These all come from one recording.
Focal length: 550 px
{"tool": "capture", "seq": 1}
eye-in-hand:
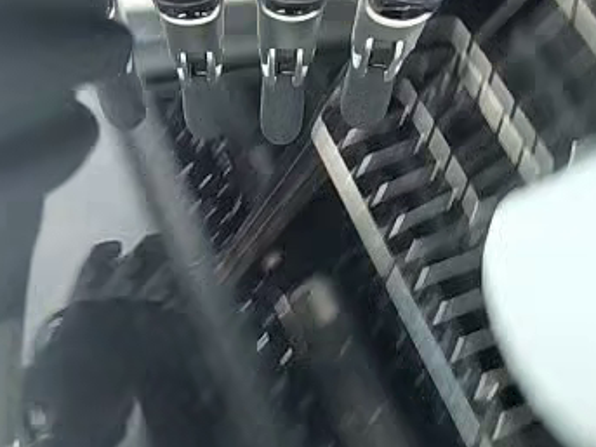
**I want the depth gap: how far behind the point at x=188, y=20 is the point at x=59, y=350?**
Along the optical axis, the point at x=59, y=350 is offset behind the point at x=188, y=20 by 6.1 centimetres.

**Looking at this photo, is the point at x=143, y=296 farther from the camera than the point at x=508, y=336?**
Yes.

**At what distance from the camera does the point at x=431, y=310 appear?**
Seen from the camera, the point at x=431, y=310 lies at a depth of 28.3 centimetres.

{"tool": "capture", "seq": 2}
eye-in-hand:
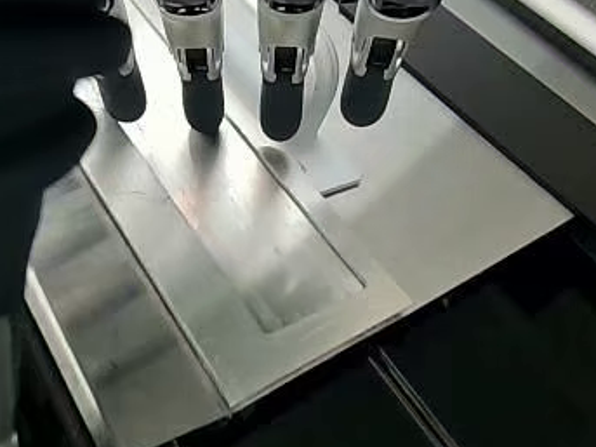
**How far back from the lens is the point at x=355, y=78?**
The camera's distance to the point at x=355, y=78 comes out to 15.4 centimetres.

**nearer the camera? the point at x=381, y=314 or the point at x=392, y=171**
Between the point at x=381, y=314 and the point at x=392, y=171, the one that comes first in depth is the point at x=381, y=314.

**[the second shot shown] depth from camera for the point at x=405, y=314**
In camera coordinates, the point at x=405, y=314 has a depth of 17.4 centimetres.

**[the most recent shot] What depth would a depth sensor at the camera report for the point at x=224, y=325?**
The estimated depth of the point at x=224, y=325 from the camera is 15.4 centimetres.

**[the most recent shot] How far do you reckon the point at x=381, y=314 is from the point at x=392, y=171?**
The point at x=381, y=314 and the point at x=392, y=171 are 6.6 centimetres apart.

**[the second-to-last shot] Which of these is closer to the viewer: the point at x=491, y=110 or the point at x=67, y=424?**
The nearer to the camera, of the point at x=491, y=110 and the point at x=67, y=424, is the point at x=67, y=424.

